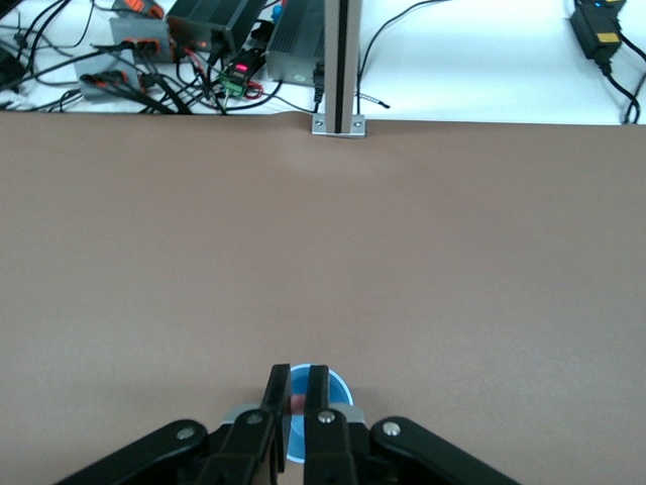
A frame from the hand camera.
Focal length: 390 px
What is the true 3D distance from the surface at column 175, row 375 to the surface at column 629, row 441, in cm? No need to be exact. About 50 centimeters.
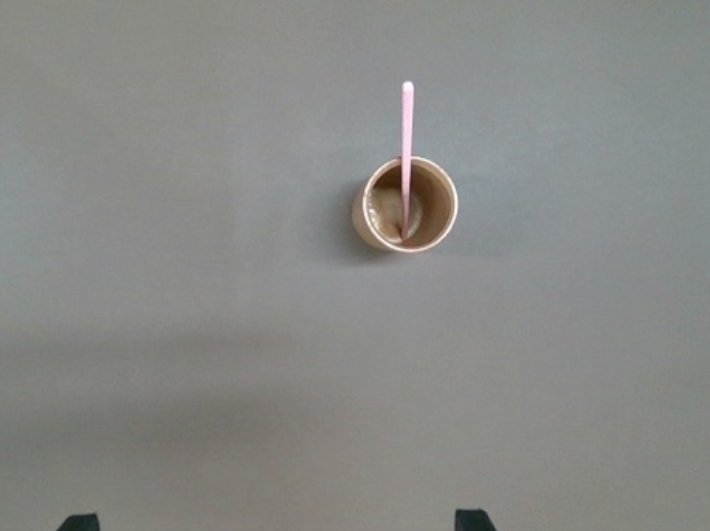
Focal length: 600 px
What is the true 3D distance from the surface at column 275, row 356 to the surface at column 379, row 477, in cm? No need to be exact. About 18 centimeters.
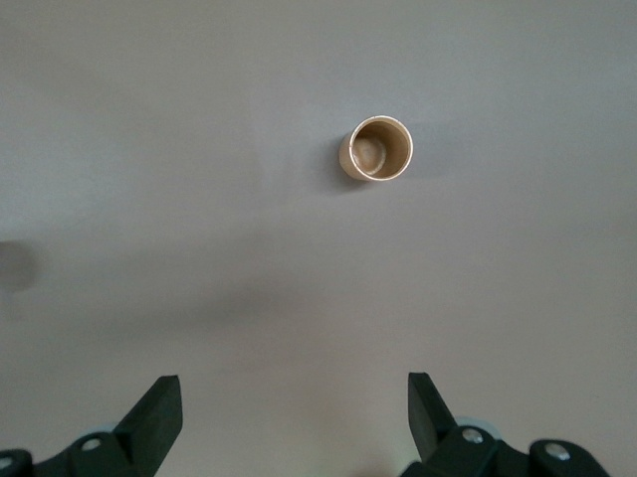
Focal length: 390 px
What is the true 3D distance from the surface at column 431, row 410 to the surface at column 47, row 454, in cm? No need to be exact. About 81 centimeters.
